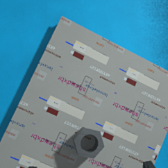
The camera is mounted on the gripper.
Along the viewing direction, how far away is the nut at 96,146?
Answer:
21.6 centimeters
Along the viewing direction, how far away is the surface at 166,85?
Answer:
24.5 centimeters
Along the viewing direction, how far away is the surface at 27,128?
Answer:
21.7 centimeters
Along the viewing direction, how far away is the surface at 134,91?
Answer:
23.8 centimeters
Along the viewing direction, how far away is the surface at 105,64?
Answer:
23.6 centimeters
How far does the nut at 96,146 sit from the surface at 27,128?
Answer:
6.7 centimeters
